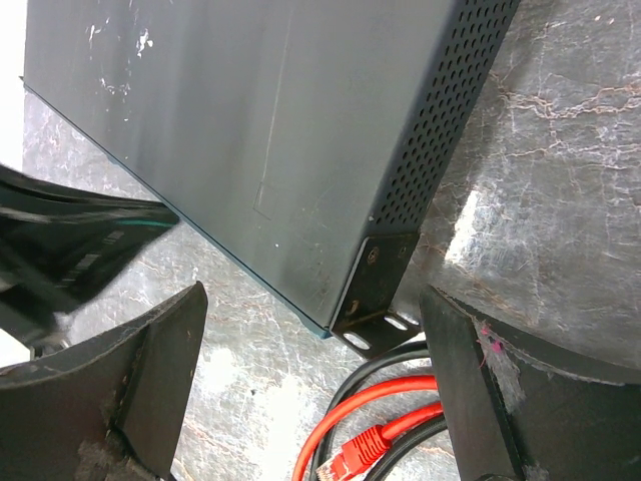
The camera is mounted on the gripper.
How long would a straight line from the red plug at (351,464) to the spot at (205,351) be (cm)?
14.4
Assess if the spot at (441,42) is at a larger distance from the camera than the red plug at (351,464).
No
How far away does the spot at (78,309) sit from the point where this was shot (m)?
0.221
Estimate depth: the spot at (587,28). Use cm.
13.1
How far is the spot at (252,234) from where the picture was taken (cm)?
17.8
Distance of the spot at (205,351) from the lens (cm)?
28.3
